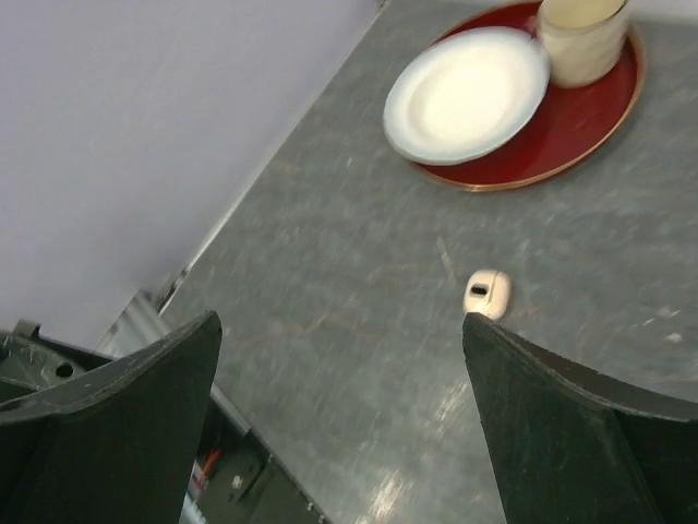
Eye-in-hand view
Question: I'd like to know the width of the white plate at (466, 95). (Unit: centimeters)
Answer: 21.0 cm

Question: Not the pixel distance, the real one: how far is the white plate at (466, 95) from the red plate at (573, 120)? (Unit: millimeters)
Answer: 139 mm

